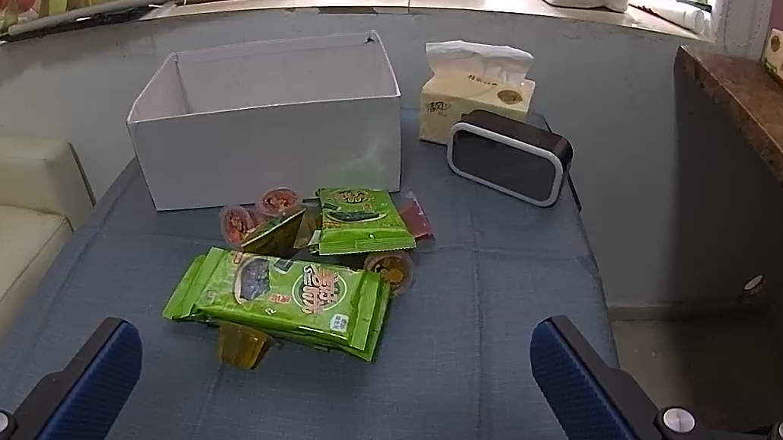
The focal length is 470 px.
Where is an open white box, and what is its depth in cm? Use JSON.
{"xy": [272, 139], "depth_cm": 47.4}
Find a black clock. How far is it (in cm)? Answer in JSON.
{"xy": [507, 156], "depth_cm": 48.1}
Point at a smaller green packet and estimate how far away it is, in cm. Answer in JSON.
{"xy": [359, 220], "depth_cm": 41.3}
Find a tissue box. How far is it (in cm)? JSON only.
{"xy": [471, 101], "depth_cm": 53.5}
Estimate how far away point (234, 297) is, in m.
0.359
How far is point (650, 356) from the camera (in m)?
0.905
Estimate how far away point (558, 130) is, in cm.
74.2
